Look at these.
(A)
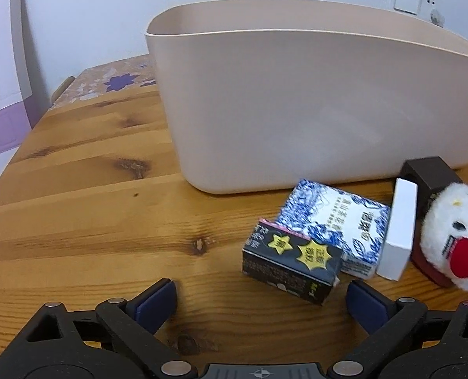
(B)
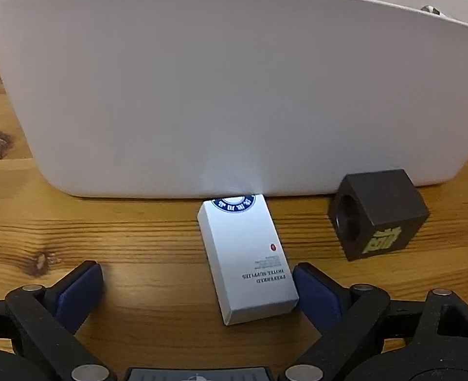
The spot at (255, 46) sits 117 millimeters from the camera.
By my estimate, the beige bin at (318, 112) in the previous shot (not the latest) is 157 millimeters from the camera.
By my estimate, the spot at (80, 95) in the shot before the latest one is 413 millimeters from the camera.
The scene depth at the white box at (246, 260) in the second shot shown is 155 millimeters.
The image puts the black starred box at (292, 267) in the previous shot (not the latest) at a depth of 140 millimeters.
